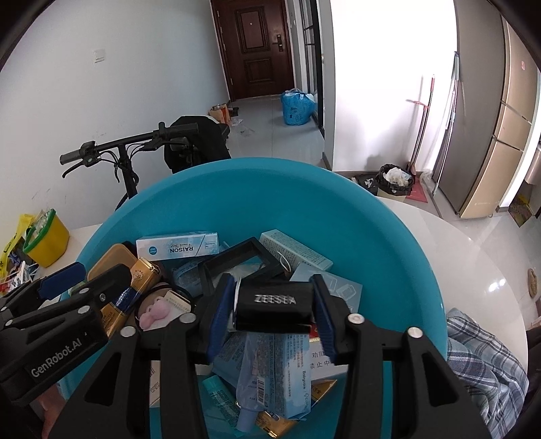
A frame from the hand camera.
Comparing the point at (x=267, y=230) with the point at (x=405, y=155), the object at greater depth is the point at (x=405, y=155).
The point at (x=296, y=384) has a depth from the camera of 10 centimetres.
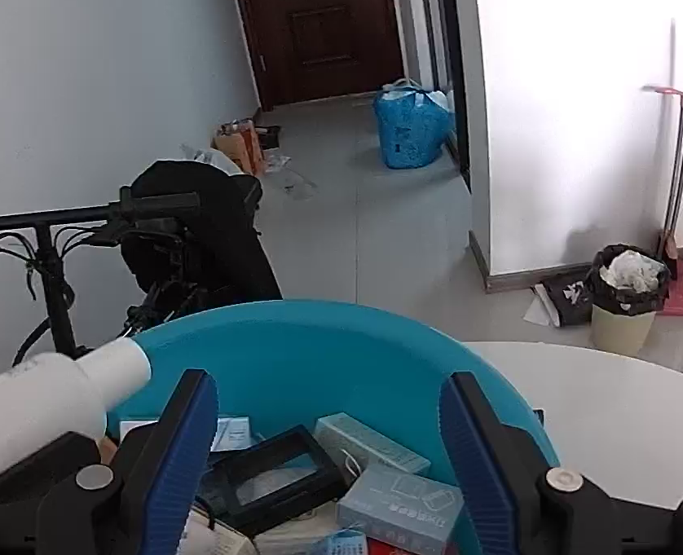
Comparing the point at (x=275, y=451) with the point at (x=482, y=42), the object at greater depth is the point at (x=482, y=42).
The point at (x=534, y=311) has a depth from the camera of 154 centimetres.
